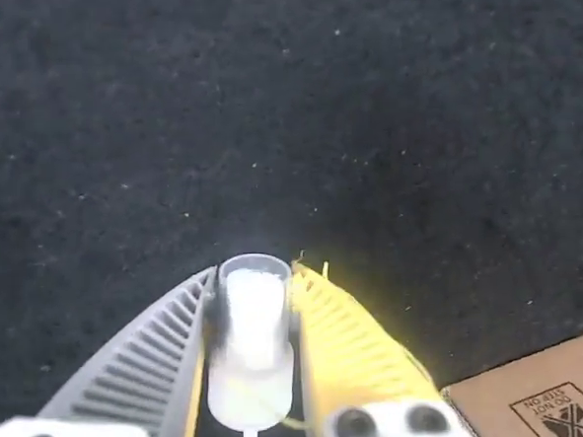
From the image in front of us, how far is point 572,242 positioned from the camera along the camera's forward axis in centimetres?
15.4

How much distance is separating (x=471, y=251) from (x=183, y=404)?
0.10m

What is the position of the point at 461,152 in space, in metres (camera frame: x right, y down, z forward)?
(0.050, -0.019, 0.133)

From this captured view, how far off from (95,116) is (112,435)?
0.07 m

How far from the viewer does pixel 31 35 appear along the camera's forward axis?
98 mm

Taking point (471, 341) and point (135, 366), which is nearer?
point (135, 366)

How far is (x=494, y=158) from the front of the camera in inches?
5.36

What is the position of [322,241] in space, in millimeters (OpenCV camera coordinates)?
(9, 7, 133)

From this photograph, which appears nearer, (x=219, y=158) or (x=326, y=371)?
(x=326, y=371)

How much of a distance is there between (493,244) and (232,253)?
0.09 meters

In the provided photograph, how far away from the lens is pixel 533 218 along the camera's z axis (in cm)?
14.7

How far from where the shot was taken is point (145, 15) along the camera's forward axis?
0.10 metres

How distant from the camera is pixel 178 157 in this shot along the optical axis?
11.5cm

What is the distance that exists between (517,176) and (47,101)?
13.2 centimetres

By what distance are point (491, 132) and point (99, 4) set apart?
0.358 ft

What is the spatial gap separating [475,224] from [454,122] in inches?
1.35

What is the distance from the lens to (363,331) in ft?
0.34

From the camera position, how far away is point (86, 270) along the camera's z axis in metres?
0.12

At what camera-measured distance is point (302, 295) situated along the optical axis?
0.386 feet

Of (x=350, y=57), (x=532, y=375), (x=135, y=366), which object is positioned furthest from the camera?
(x=532, y=375)

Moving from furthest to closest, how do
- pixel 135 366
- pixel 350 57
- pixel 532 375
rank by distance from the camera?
1. pixel 532 375
2. pixel 350 57
3. pixel 135 366

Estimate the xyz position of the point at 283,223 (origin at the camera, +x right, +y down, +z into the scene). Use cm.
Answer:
(-0.2, 0.1, 12.8)

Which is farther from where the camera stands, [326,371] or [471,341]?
[471,341]
